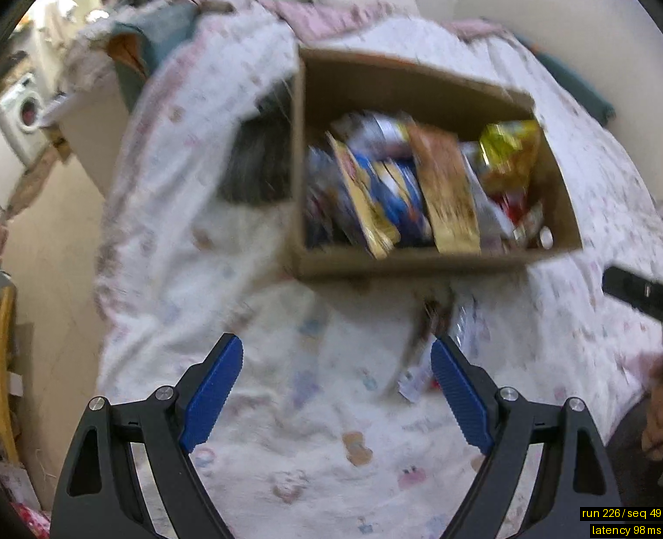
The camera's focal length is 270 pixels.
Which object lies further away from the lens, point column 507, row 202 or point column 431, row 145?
point column 507, row 202
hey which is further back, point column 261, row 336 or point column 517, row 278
point column 517, row 278
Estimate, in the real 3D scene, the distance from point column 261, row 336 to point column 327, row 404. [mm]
73 mm
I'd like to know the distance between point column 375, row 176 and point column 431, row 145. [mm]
72 mm
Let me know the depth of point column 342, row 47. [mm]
488 mm
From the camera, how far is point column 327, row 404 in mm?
181 mm
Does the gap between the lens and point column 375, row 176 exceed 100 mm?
yes
